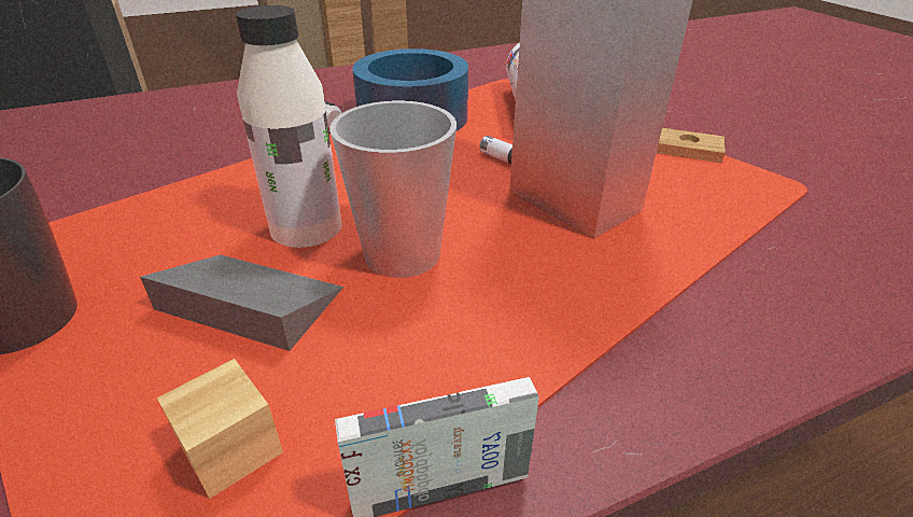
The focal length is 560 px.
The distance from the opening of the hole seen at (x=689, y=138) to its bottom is 0.5 centimetres.
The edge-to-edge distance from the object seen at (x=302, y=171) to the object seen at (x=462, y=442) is 18.0 centimetres.
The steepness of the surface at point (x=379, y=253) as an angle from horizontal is 83°.
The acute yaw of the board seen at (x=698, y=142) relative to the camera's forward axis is 70°.
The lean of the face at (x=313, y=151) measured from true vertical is 0°.
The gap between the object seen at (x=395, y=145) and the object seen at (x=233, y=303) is 2.1 centimetres.
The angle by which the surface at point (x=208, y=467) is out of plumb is 0°.
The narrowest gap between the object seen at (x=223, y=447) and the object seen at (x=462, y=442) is 3.9 centimetres.
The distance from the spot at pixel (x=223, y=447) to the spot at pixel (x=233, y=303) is 8.5 centimetres.
